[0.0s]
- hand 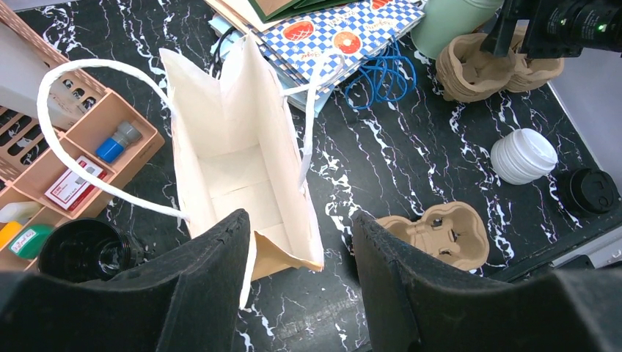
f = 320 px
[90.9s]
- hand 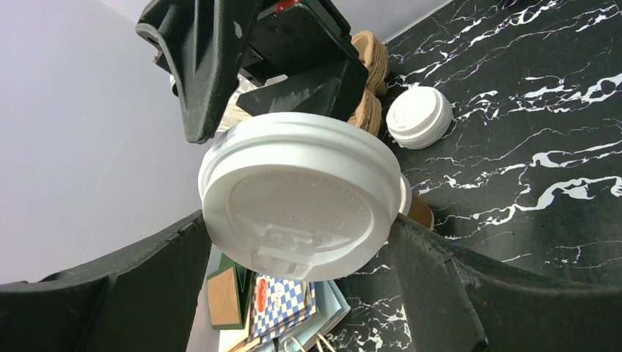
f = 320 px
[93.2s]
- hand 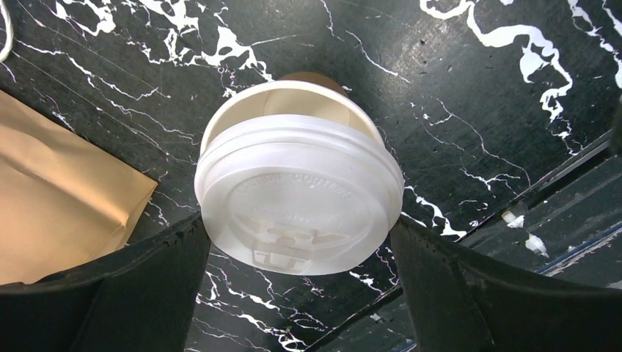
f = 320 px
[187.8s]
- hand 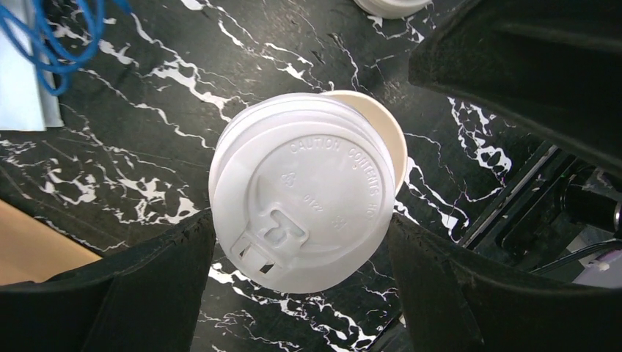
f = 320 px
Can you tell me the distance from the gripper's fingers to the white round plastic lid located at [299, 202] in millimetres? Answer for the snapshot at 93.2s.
Roughly 35 mm
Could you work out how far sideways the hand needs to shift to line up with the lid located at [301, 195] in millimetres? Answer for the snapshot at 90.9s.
Right 1 mm
